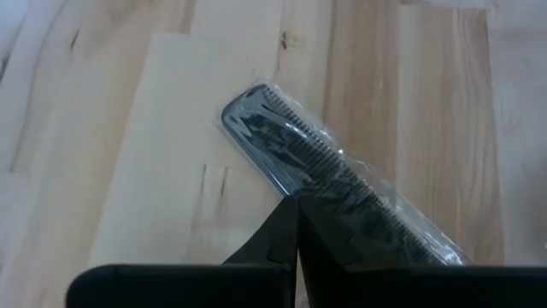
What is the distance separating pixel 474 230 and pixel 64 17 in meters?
0.24

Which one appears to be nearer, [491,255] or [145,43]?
[491,255]

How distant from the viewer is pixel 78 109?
14.3 cm

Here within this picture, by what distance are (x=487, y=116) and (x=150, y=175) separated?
16.0cm

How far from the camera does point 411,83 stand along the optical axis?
5.28 inches

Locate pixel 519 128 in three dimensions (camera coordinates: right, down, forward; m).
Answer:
(0.111, -0.013, 0.125)

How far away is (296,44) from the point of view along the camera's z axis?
14.4 cm

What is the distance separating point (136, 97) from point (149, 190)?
0.163 ft

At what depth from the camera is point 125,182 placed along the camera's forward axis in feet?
0.43

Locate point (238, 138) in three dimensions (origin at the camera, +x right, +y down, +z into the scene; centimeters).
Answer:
(-1.7, -0.9, 13.1)

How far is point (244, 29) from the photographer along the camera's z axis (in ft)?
0.49

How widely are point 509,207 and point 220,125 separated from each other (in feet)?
0.43

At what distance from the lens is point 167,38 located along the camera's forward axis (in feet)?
0.49

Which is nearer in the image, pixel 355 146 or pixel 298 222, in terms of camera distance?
pixel 298 222

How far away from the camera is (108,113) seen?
0.14 meters

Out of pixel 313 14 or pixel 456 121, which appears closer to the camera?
pixel 456 121

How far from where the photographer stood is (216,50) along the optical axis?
14.6cm
